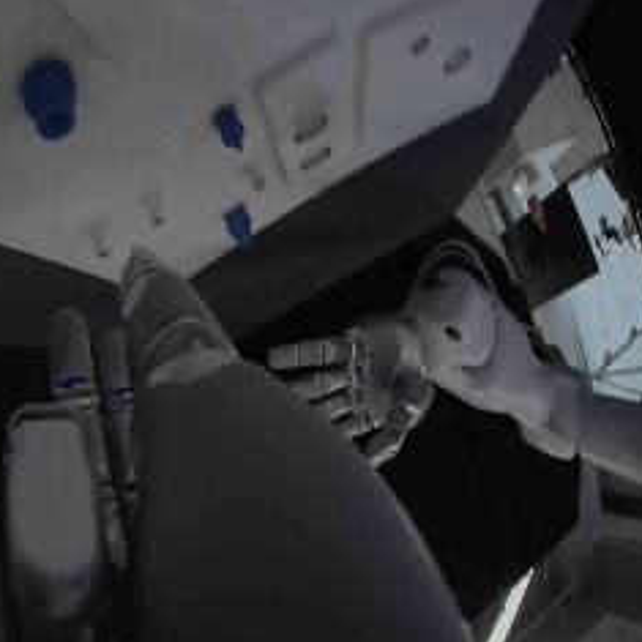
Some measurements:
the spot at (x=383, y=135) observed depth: 316 mm
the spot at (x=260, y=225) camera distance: 358 mm
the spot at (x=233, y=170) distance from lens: 255 mm
